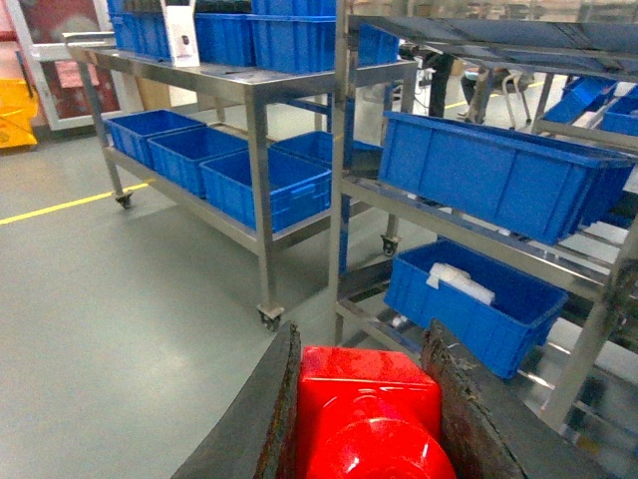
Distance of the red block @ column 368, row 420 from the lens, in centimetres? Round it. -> 7
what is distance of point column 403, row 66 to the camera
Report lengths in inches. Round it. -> 58
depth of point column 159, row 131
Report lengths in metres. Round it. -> 2.32
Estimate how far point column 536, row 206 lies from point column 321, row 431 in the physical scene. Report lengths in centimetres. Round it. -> 82
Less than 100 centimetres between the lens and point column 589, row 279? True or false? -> True.
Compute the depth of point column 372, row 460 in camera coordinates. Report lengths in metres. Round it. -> 0.07
